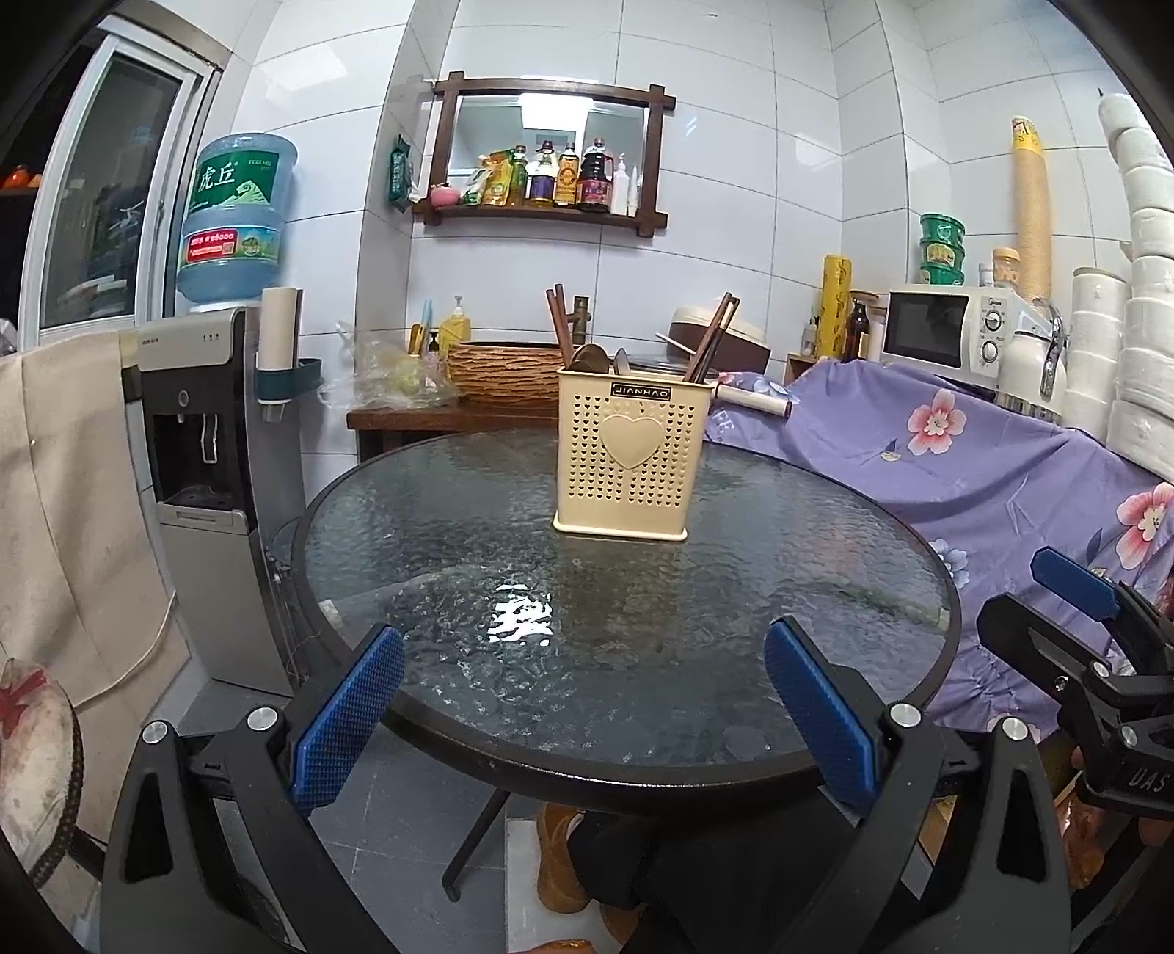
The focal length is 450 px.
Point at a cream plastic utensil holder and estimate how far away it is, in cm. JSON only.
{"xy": [624, 456], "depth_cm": 41.1}
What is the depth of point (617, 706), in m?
0.238
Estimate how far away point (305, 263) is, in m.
0.818
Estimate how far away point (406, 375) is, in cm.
97.9
